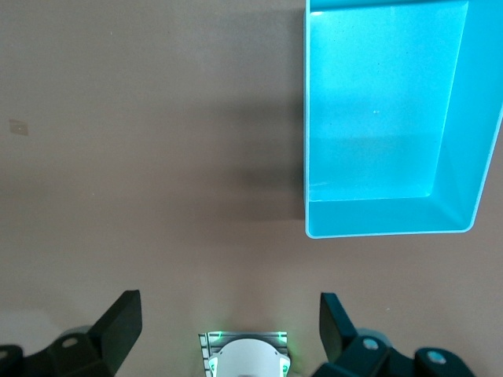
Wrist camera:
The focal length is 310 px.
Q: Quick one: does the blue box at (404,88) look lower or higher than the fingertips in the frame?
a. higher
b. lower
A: a
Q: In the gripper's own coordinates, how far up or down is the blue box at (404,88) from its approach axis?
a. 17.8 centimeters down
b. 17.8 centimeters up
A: b
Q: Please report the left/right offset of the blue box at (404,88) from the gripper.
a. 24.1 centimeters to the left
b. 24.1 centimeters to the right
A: b
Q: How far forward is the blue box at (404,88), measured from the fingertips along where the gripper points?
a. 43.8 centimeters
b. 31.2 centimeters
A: b
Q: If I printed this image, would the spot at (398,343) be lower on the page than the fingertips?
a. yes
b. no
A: a
